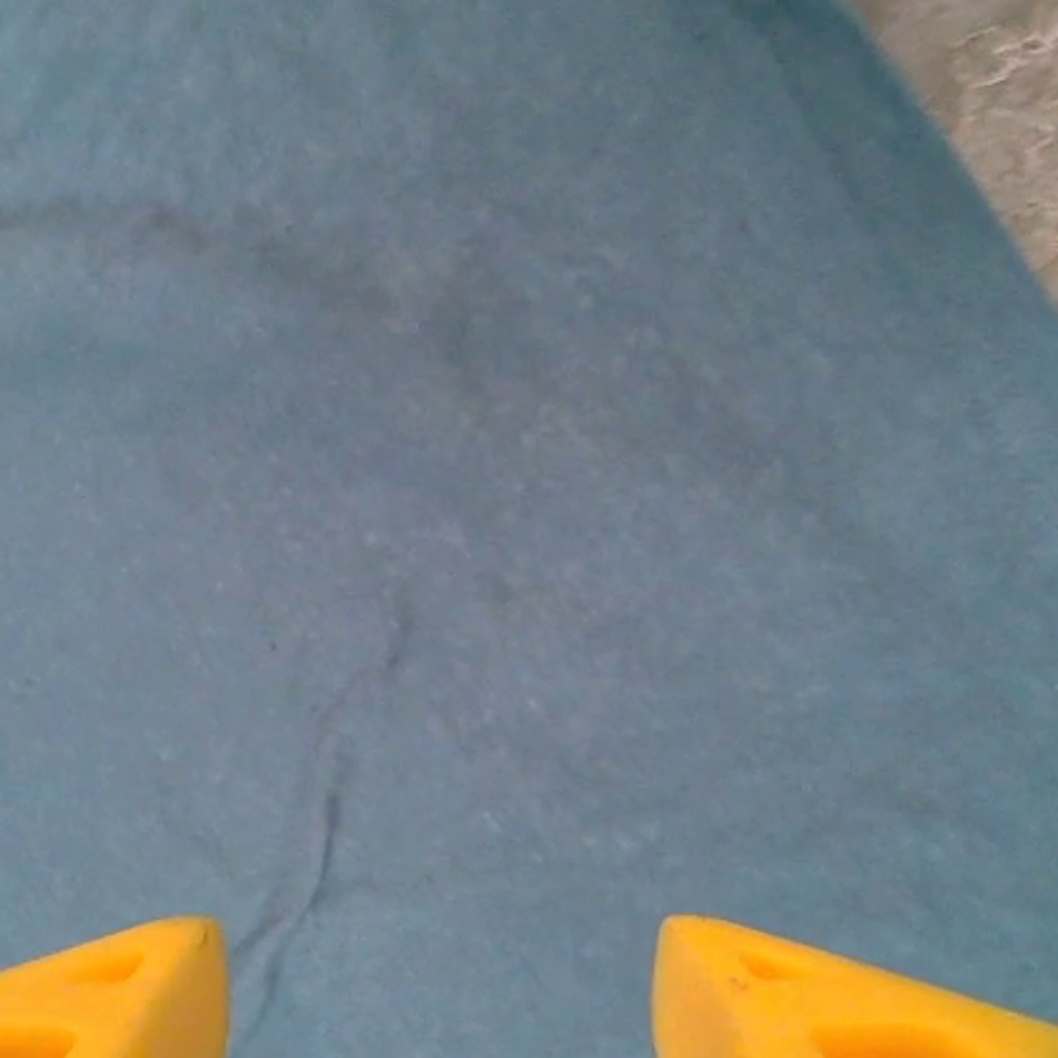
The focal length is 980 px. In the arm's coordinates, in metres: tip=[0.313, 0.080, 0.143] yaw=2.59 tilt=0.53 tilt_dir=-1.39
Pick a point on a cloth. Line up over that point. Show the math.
Cloth: pixel (439, 495)
Going straight down, the gripper lands at: (654, 717)
Gap right in the picture ≈ -0.048 m
Gap up in the picture ≈ 0.048 m
Picture right, in the arm's axes = (cos(yaw), sin(yaw)) = (cos(2.59), sin(2.59)) = (-0.852, 0.524)
Picture up, in the arm's axes = (-sin(yaw), cos(yaw)) = (-0.524, -0.852)
Move = gap right · picture right + gap up · picture up = -0.048 · (-0.852, 0.524) + 0.048 · (-0.524, -0.852) = (0.016, -0.066) m
Goal = tip + move = (0.313, 0.080) + (0.016, -0.066) = (0.329, 0.014) m
Length of the move = √(0.016² + (-0.066)²) = 0.068 m
Lined up before the move (within 0.02 m)? 0.068 ≥ 0.02, so no
